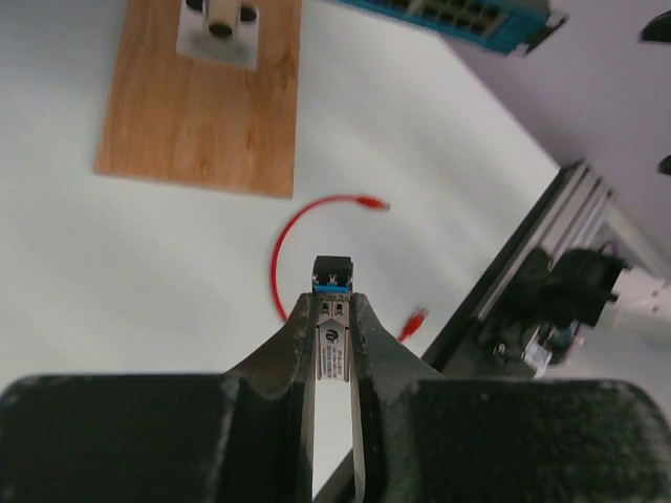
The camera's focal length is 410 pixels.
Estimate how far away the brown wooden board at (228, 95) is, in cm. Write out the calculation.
True span ≈ 22.2 cm
Opposite edges: (111, 90), (296, 98)
Apparent span = √((296 - 111)² + (98 - 90)²) = 185 px
Distance = focal length · true span / apparent span = 410 · 22.2 / 185 = 49.2 cm
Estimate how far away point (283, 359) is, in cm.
8.6
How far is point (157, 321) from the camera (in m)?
0.439
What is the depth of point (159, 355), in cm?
43.2
